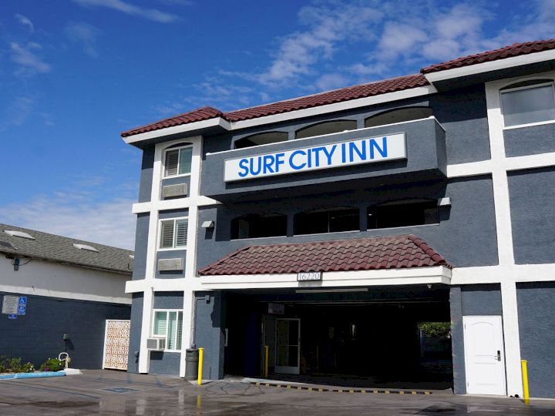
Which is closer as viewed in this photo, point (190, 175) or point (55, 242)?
point (190, 175)

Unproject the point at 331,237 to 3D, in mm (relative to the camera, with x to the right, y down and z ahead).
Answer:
(1982, 1081, 20050)

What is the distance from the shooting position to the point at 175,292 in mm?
22708

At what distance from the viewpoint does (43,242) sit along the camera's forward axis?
92.1ft

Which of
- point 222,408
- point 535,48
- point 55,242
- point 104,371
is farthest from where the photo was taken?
point 55,242

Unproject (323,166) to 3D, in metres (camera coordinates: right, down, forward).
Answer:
(1.59, -1.46, 19.10)

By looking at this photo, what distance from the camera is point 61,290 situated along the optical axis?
84.2 ft

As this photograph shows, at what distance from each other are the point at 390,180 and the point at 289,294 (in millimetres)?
6086

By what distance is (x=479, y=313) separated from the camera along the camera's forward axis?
17.1 metres

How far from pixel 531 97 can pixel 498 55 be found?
1.83 m

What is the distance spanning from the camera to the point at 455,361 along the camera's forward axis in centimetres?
1712

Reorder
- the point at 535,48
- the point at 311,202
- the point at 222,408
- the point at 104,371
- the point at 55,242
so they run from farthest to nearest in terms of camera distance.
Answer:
the point at 55,242 → the point at 104,371 → the point at 311,202 → the point at 535,48 → the point at 222,408

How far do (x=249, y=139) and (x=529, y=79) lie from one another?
11.0 metres

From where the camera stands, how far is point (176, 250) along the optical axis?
2310 centimetres

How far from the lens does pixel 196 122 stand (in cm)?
2280

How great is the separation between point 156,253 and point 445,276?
1236 centimetres

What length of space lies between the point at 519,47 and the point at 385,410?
1202 cm

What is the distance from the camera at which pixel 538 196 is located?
1700 centimetres

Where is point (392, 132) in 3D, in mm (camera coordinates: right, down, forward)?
(3828, -2522, 18240)

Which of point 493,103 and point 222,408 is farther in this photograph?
point 493,103

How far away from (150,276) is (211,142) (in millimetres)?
6246

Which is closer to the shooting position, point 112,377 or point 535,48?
point 535,48

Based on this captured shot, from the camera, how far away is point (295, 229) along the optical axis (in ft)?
69.1
